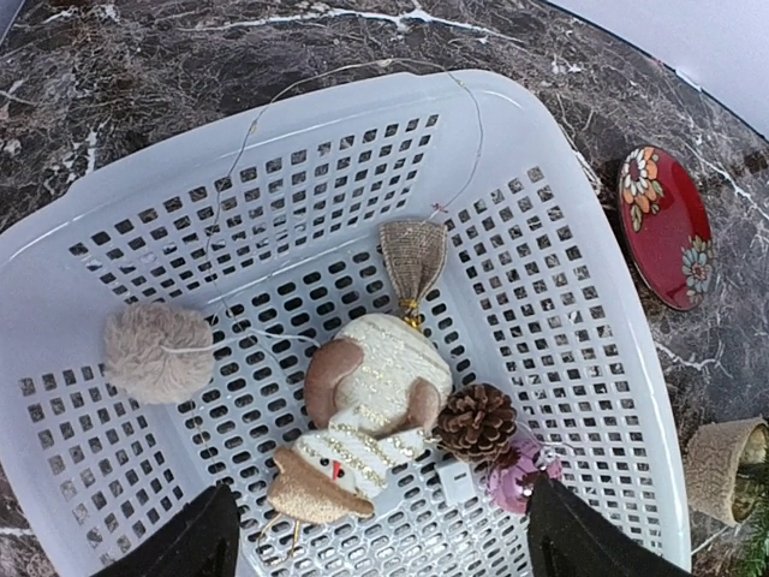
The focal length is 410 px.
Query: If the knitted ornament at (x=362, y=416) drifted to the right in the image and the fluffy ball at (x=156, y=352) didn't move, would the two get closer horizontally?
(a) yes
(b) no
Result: b
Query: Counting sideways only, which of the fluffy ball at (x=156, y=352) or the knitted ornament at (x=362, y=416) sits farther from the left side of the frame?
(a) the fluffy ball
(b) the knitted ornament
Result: b
